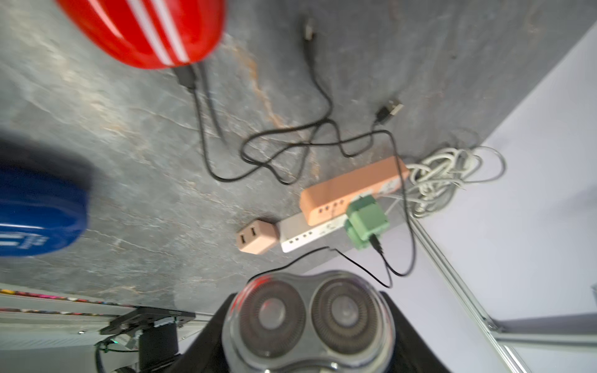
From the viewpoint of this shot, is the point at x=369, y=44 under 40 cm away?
yes
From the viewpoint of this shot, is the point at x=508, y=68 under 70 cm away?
yes
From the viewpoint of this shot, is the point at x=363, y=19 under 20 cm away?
yes
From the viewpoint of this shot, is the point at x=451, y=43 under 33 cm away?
yes
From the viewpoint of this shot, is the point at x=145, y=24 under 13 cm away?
yes
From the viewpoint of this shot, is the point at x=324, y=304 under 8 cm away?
yes
